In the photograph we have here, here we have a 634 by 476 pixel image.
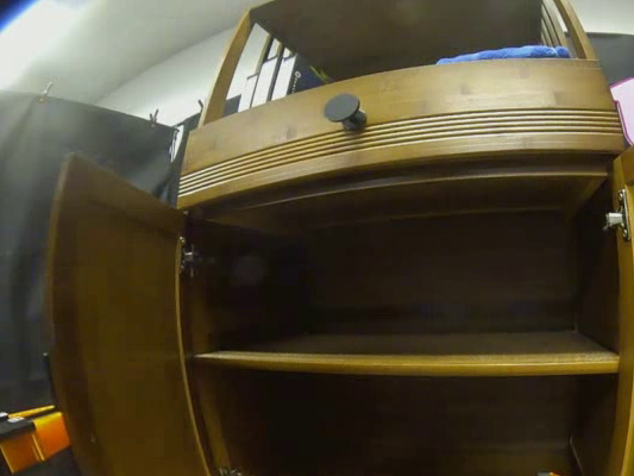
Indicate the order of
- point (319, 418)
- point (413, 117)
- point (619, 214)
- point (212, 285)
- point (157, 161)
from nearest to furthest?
point (619, 214)
point (413, 117)
point (212, 285)
point (319, 418)
point (157, 161)

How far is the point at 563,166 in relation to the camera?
0.325 metres

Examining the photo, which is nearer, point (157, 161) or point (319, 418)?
point (319, 418)

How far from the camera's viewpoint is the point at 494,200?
51.0 centimetres

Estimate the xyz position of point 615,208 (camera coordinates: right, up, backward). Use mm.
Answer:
(281, 51, -289)

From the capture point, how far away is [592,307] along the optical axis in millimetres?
410

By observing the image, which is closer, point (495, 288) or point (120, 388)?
point (120, 388)

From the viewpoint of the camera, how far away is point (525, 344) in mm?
416

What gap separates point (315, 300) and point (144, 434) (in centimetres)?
50.5

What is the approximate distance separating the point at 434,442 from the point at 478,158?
65.5 centimetres

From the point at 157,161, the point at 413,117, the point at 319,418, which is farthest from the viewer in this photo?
the point at 157,161

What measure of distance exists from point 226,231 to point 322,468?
0.510 meters

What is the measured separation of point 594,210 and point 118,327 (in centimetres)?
61.1

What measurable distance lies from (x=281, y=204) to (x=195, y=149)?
0.175 meters

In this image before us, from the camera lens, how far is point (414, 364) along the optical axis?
0.361 metres

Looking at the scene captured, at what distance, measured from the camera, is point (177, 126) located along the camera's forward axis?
5.519 feet

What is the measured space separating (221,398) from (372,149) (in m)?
0.431

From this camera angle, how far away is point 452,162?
37.4cm

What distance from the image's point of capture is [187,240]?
0.515 metres

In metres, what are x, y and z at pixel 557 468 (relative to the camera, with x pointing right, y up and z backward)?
(0.405, -0.453, -0.449)

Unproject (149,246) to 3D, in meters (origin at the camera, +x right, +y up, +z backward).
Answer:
(-0.215, 0.000, -0.453)

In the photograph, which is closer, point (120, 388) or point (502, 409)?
point (120, 388)

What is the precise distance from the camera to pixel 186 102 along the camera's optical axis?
1696 mm
